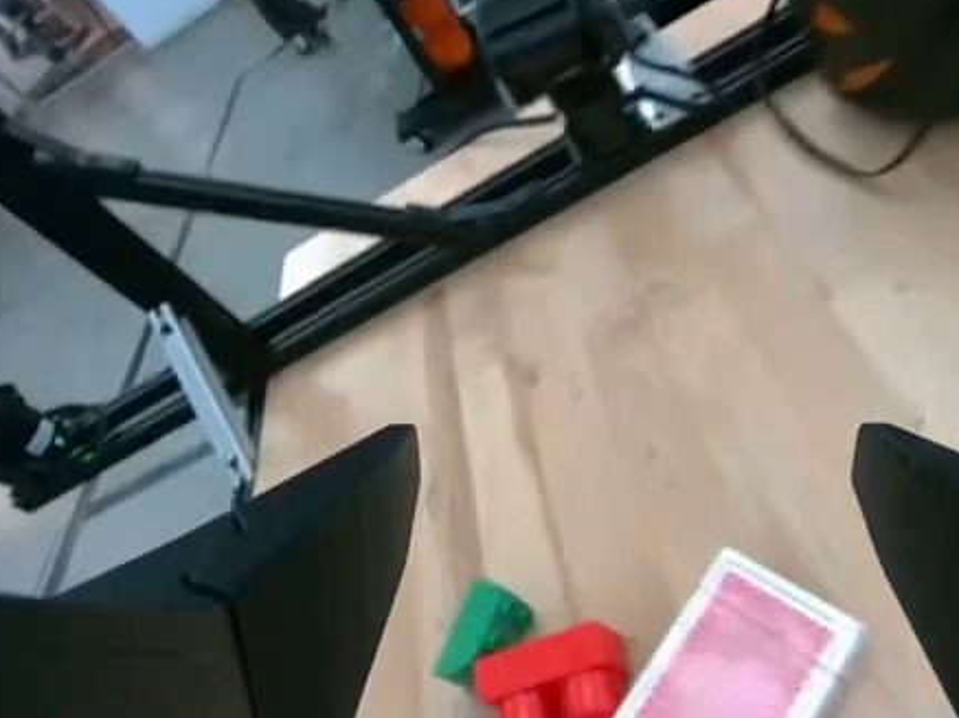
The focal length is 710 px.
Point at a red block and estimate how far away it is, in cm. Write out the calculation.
Position in the image: (551, 679)
Endpoints: (475, 671), (628, 671)
Size in pixels = 628 - 475 = 153 px
Physical size ≈ 6.9 cm
Distance from the camera = focal length * physical size / size in pixels = 710 * 6.9 / 153 = 32.0 cm
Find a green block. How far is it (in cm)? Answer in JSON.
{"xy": [492, 620], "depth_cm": 33.4}
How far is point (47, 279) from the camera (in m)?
3.50
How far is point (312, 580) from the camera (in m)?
0.07
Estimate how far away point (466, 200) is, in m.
0.61
